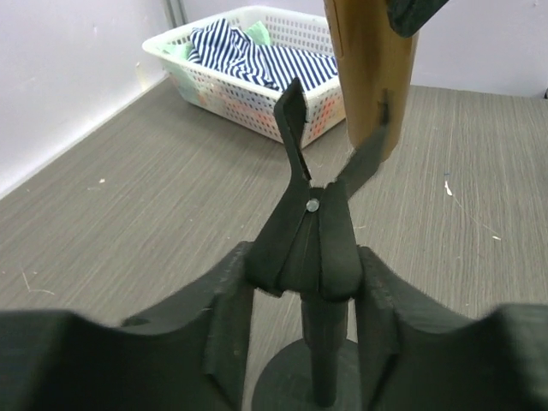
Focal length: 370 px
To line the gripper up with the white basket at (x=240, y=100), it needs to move 9.2 cm to the left.
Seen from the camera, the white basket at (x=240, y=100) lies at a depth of 51.1 cm.
